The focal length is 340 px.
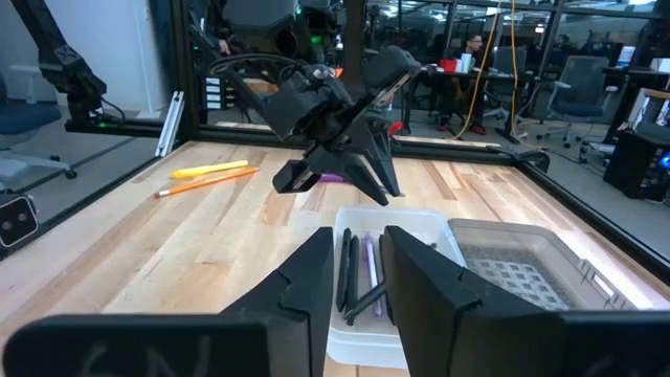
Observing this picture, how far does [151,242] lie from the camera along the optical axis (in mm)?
382

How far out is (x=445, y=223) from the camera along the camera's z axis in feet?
1.334

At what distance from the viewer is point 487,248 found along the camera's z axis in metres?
0.412

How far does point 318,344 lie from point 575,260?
404 millimetres

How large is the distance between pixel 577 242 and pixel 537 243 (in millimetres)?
68

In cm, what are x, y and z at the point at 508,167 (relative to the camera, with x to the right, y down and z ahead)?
(36.9, -4.6, 71.8)

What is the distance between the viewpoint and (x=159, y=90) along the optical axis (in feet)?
11.823

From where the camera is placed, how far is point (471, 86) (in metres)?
3.504

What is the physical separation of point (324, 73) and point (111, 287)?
0.906ft

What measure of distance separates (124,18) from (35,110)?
1611 millimetres

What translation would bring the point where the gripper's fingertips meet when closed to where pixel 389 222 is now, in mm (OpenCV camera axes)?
(61, 25, 328)

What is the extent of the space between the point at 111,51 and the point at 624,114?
5.166m

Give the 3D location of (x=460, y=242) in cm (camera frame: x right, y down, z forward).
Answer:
(15.6, 6.7, 42.2)

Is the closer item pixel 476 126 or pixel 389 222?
pixel 389 222

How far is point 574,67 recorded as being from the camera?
340.0 centimetres

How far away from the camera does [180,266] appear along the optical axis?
0.348 meters

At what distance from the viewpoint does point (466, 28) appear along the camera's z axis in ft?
11.662

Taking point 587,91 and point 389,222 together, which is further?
point 587,91

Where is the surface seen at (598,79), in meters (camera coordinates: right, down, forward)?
(2.665, -1.104, 3.398)

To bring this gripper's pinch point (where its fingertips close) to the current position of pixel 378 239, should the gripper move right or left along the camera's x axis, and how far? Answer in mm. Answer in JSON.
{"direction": "right", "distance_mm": 45}

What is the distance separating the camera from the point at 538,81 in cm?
349.9

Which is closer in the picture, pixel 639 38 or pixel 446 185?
pixel 446 185

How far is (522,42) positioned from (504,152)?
11.998 ft

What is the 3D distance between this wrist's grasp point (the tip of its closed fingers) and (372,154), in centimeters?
22.4

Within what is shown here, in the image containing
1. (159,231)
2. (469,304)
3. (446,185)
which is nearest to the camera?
(469,304)

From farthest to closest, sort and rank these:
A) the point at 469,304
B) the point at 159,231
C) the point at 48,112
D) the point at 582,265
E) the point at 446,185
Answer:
the point at 48,112, the point at 446,185, the point at 159,231, the point at 582,265, the point at 469,304

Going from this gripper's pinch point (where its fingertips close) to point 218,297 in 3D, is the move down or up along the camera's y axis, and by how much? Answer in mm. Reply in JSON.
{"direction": "down", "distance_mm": 81}
